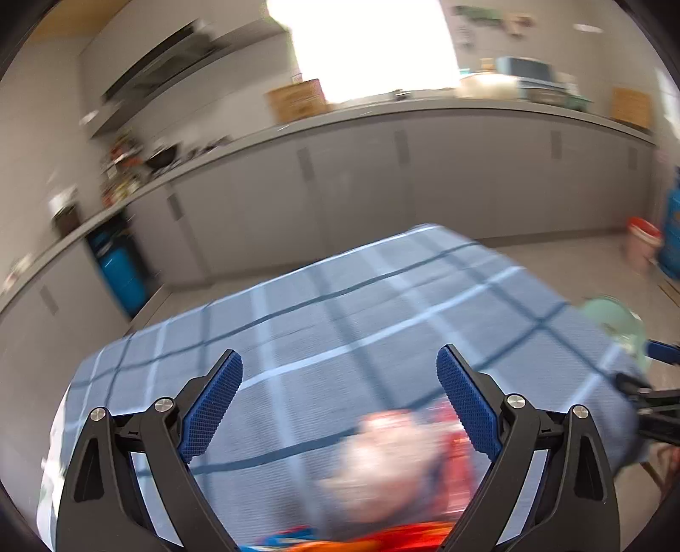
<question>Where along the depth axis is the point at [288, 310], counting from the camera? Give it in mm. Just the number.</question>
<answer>385</answer>
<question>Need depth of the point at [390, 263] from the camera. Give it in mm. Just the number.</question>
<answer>434</answer>
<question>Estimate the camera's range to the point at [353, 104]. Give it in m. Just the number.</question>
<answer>1.360</answer>
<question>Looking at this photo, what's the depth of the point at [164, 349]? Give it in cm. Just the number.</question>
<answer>37.1</answer>
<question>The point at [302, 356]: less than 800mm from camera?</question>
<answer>yes</answer>
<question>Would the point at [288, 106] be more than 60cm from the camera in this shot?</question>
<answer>yes</answer>
